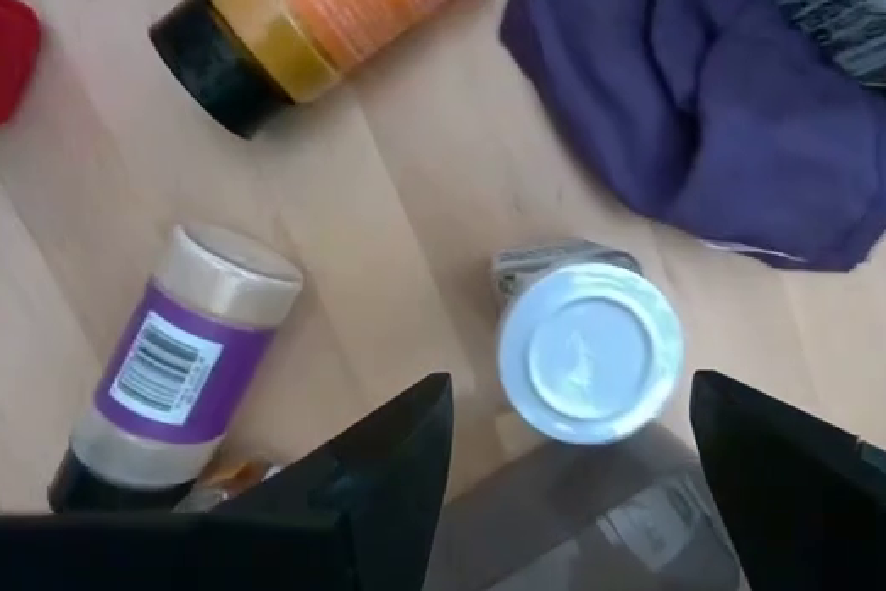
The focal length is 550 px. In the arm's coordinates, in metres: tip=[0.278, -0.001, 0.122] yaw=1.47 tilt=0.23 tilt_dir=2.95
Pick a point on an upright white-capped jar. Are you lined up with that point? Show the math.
Upright white-capped jar: pixel (586, 353)
Going straight down, the gripper lands at: (564, 367)
Offset right in the image ≈ 0.006 m
Offset up in the image ≈ 0.004 m
Image right, in the arm's axes = (cos(yaw), sin(yaw)) = (cos(1.47), sin(1.47)) = (0.101, 0.995)
Image up, in the arm's axes = (-sin(yaw), cos(yaw)) = (-0.995, 0.101)
Move = offset right × image right + offset up × image up = 0.006 × (0.101, 0.995) + 0.004 × (-0.995, 0.101) = (-0.003, 0.006) m
Target = tip + move = (0.278, -0.001) + (-0.003, 0.006) = (0.275, 0.005) m
Length of the move = √((-0.003)² + 0.006²) = 0.007 m
Lined up (within 0.02 m)? 0.007 < 0.02, so yes
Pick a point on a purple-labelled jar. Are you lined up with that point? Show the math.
Purple-labelled jar: pixel (168, 364)
Going straight down, the gripper lands at: (564, 367)
Offset right in the image ≈ -0.129 m
Offset up in the image ≈ -0.013 m
Image right, in the arm's axes = (cos(yaw), sin(yaw)) = (cos(1.47), sin(1.47)) = (0.101, 0.995)
Image up, in the arm's axes = (-sin(yaw), cos(yaw)) = (-0.995, 0.101)
Move = offset right × image right + offset up × image up = -0.129 × (0.101, 0.995) + (-0.013) × (-0.995, 0.101) = (0.000, -0.130) m
Target = tip + move = (0.278, -0.001) + (0.000, -0.130) = (0.278, -0.131) m
Length of the move = √(0.000² + (-0.130)²) = 0.130 m
Lined up (within 0.02 m)? 0.130 ≥ 0.02, so no
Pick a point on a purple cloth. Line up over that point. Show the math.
Purple cloth: pixel (725, 115)
Going straight down, the gripper lands at: (564, 367)
Offset right in the image ≈ 0.068 m
Offset up in the image ≈ 0.077 m
Image right, in the arm's axes = (cos(yaw), sin(yaw)) = (cos(1.47), sin(1.47)) = (0.101, 0.995)
Image up, in the arm's axes = (-sin(yaw), cos(yaw)) = (-0.995, 0.101)
Move = offset right × image right + offset up × image up = 0.068 × (0.101, 0.995) + 0.077 × (-0.995, 0.101) = (-0.070, 0.075) m
Target = tip + move = (0.278, -0.001) + (-0.070, 0.075) = (0.208, 0.074) m
Length of the move = √((-0.070)² + 0.075²) = 0.103 m
Lined up already (within 0.02 m)? 0.103 ≥ 0.02, so no
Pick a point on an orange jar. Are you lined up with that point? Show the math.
Orange jar: pixel (312, 39)
Going straight down, the gripper lands at: (564, 367)
Offset right in the image ≈ -0.078 m
Offset up in the image ≈ 0.095 m
Image right, in the arm's axes = (cos(yaw), sin(yaw)) = (cos(1.47), sin(1.47)) = (0.101, 0.995)
Image up, in the arm's axes = (-sin(yaw), cos(yaw)) = (-0.995, 0.101)
Move = offset right × image right + offset up × image up = -0.078 × (0.101, 0.995) + 0.095 × (-0.995, 0.101) = (-0.102, -0.068) m
Target = tip + move = (0.278, -0.001) + (-0.102, -0.068) = (0.176, -0.069) m
Length of the move = √((-0.102)² + (-0.068)²) = 0.123 m
Lined up (within 0.02 m)? 0.123 ≥ 0.02, so no
